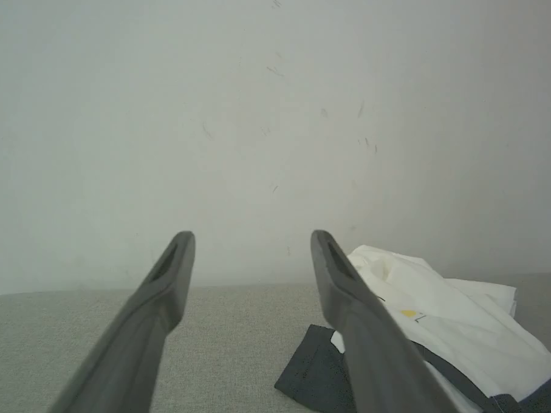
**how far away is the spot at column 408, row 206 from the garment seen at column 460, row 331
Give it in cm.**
approximately 30.4cm

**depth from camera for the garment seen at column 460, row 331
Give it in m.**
approximately 0.322m

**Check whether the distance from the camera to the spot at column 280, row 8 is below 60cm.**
yes

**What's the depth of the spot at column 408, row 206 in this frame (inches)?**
approximately 23.1in

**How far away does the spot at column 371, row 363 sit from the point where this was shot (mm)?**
approximately 64mm

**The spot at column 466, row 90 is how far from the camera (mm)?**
approximately 515mm

